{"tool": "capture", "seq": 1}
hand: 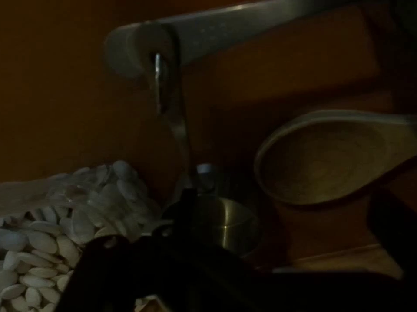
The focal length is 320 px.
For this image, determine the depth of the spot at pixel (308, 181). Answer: 19 centimeters
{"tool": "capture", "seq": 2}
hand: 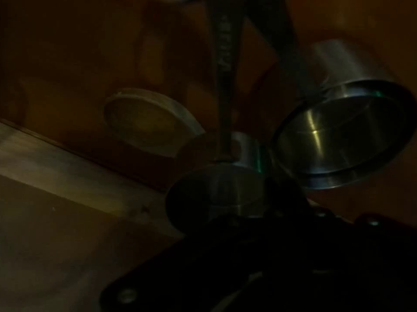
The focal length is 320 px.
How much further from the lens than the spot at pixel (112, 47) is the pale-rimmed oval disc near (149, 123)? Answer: 4 centimeters
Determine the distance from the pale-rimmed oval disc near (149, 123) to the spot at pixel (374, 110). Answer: 15 centimeters
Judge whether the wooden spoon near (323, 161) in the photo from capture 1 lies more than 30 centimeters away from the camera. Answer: No
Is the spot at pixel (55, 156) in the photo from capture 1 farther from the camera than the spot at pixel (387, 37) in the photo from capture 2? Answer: Yes
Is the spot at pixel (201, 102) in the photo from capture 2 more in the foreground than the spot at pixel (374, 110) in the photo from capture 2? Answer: No
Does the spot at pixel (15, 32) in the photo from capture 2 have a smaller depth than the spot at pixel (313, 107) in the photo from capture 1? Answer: No
